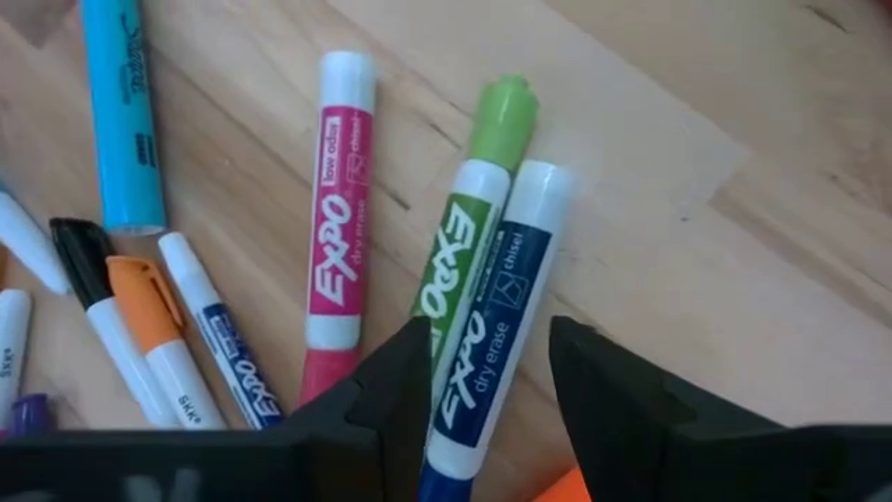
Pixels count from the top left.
fingers to the green marker at (509,103) forward along the gripper's pointing direction - 44 mm
offset from gripper axis to the dark blue label at (516,258) - 9 mm right, 10 mm up
forward fingertip travel left to the dark blue label at (516,258) - 23 mm
